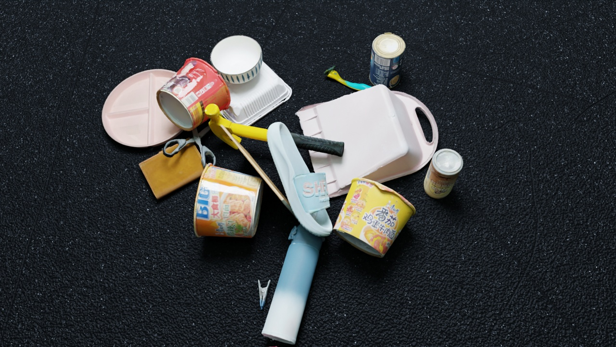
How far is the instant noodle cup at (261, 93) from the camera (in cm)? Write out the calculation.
Endpoints: (223, 116), (280, 77)
Real size ≈ 16.4 cm
Size in the image = √((280 − 223)² + (116 − 77)²) = 69 px
Focal length ≈ 440 px
Distance from the camera = focal length × real size ÷ size in the image = 440 × 16.4 ÷ 69 = 104.6 cm
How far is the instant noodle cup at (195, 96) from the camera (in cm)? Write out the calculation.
Endpoints: (217, 72), (169, 120)
Real size ≈ 15.0 cm
Size in the image = √((217 − 169)² + (120 − 72)²) = 68 px
Distance from the camera = focal length × real size ÷ size in the image = 440 × 15.0 ÷ 68 = 97.1 cm
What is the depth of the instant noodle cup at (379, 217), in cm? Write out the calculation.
Endpoints: (352, 179), (411, 216)
Real size ≈ 13.5 cm
Size in the image = √((411 − 352)² + (216 − 179)²) = 70 px
Distance from the camera = focal length × real size ÷ size in the image = 440 × 13.5 ÷ 70 = 84.9 cm
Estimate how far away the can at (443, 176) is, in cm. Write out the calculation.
Endpoints: (453, 149), (431, 197)
Real size ≈ 10.5 cm
Size in the image = √((453 − 431)² + (197 − 149)²) = 53 px
Distance from the camera = focal length × real size ÷ size in the image = 440 × 10.5 ÷ 53 = 87.2 cm
